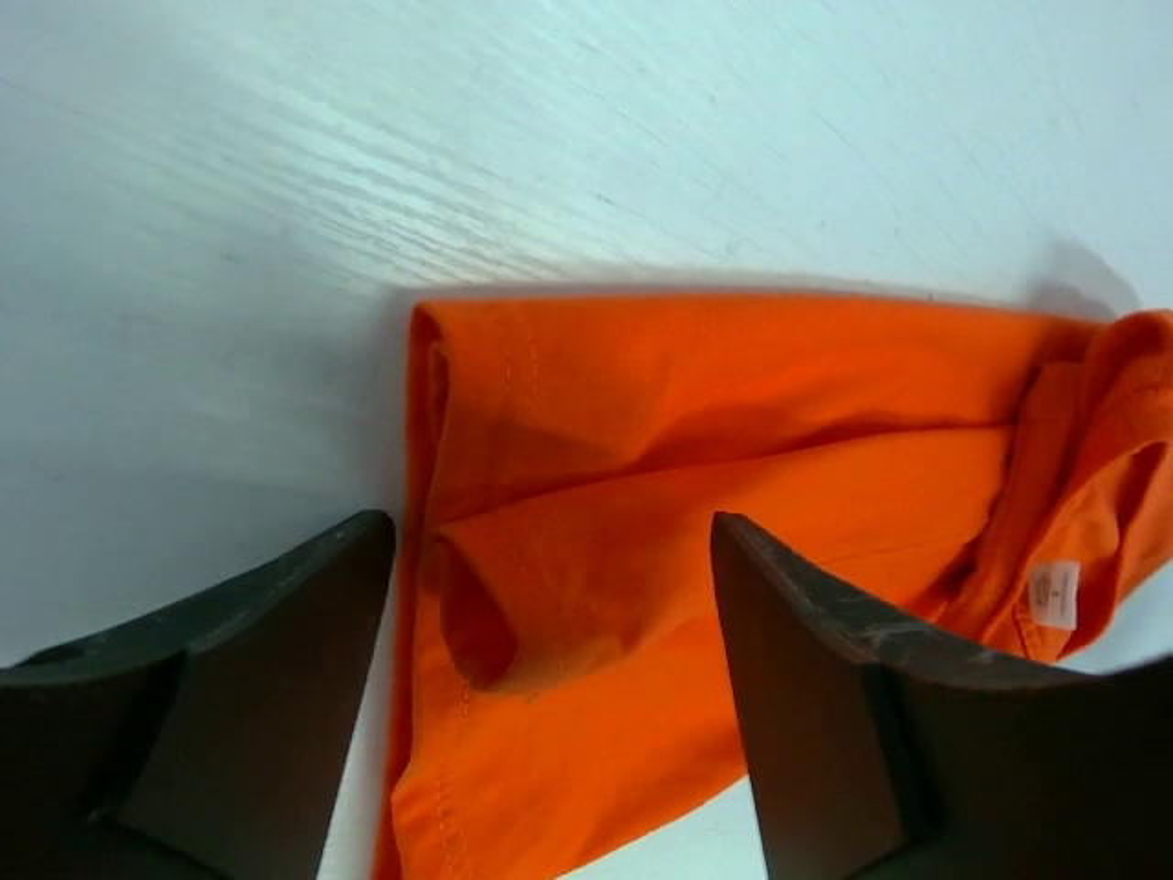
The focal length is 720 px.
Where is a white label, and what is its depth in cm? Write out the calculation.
Location: (1052, 585)
Endpoints: (1053, 563), (1053, 626)
Size in the image = 626 - 563 = 63 px
Physical size ≈ 2.4 cm
Depth = focal length · physical size / size in the image = 720 · 2.4 / 63 = 27.4 cm
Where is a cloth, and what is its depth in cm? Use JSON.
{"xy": [935, 450], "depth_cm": 22.7}
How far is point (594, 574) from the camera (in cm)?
14.9
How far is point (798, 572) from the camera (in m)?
0.10
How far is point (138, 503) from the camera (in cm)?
12.5
